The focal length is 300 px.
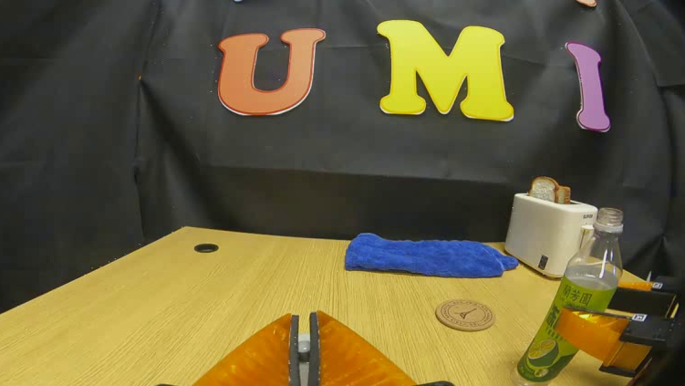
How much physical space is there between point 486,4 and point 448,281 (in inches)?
32.85

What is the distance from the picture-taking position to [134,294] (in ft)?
1.111

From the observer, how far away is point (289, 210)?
0.748 m

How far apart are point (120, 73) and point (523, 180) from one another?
1.216 meters

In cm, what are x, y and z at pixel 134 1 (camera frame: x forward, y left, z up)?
(59.6, 68.0, 77.2)

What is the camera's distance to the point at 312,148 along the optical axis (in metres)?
0.721

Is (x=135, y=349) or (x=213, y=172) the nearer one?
(x=135, y=349)

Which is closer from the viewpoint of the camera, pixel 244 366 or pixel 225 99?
pixel 244 366

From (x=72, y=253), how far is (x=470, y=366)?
97.6cm

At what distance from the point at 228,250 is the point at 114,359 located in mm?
423

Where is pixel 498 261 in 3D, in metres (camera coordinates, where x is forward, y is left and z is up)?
(0.510, -0.316, -0.151)

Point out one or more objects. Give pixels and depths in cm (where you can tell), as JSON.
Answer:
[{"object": "bottle", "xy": [571, 299]}, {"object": "coaster", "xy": [464, 314], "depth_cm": 35.8}]

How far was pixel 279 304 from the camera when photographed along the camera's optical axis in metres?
0.393

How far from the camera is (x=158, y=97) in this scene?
73.6 cm

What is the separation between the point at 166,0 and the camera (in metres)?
0.705

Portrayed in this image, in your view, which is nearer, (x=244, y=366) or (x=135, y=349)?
(x=244, y=366)

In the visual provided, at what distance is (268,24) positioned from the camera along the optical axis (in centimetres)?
72.5

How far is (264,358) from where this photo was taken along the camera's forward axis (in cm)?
9.7
